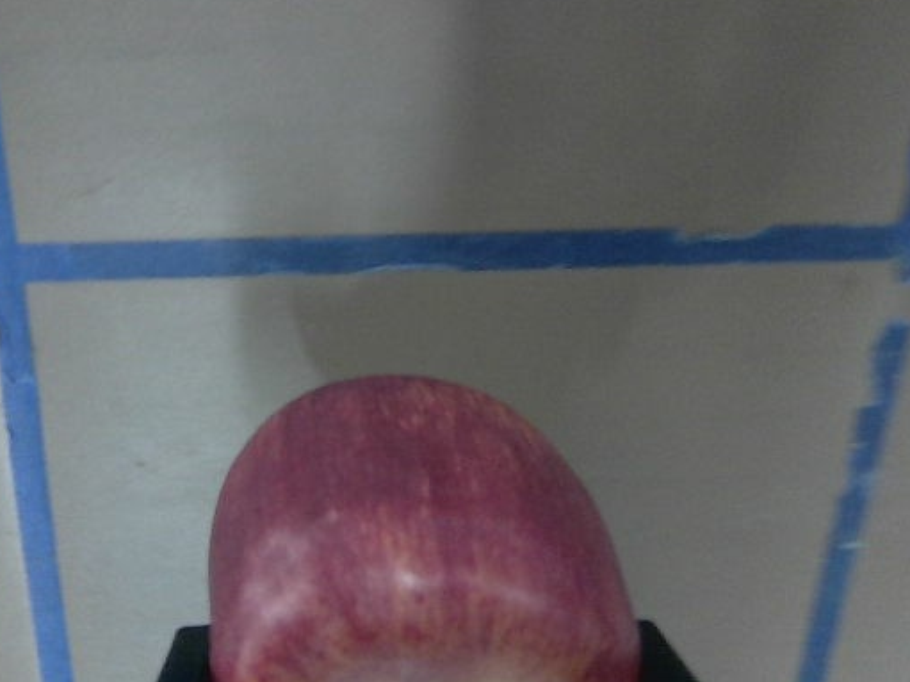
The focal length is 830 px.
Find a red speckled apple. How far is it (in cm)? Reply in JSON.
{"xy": [424, 624], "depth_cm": 11.0}
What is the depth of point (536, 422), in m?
0.211
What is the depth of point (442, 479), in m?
0.121
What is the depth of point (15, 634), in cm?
22.8
